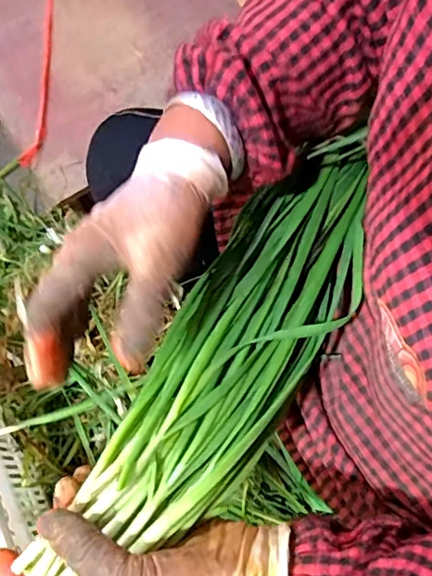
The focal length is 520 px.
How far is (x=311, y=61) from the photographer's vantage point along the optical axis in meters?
0.340

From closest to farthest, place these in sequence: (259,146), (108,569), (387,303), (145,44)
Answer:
(108,569) < (387,303) < (259,146) < (145,44)

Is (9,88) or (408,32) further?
(9,88)

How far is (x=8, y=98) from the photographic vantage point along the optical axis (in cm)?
68.5

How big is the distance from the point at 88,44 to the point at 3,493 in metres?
0.545

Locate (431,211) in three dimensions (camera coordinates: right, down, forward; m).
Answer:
(0.100, -0.034, 0.240)

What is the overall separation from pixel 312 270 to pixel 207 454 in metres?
0.154

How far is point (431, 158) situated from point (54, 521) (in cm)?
26.1

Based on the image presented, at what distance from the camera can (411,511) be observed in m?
0.354

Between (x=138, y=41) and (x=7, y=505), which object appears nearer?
(x=7, y=505)

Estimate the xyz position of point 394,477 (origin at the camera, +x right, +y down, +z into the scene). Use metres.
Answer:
(0.127, 0.136, 0.353)

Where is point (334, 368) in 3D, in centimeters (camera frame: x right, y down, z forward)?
(9.1, 6.3, 39.1)

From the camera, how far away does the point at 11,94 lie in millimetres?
689

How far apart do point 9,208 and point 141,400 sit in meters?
0.772

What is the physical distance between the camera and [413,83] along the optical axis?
10.22 inches

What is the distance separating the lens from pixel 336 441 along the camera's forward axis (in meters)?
0.387

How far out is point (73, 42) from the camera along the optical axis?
2.263 ft

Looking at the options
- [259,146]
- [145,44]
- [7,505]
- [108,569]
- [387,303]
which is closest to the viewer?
[108,569]

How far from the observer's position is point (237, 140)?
0.331m

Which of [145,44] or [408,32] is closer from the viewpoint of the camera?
[408,32]

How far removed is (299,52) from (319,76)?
0.067 feet

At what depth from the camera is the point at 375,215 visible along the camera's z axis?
0.989 feet

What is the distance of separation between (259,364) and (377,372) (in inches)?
3.24
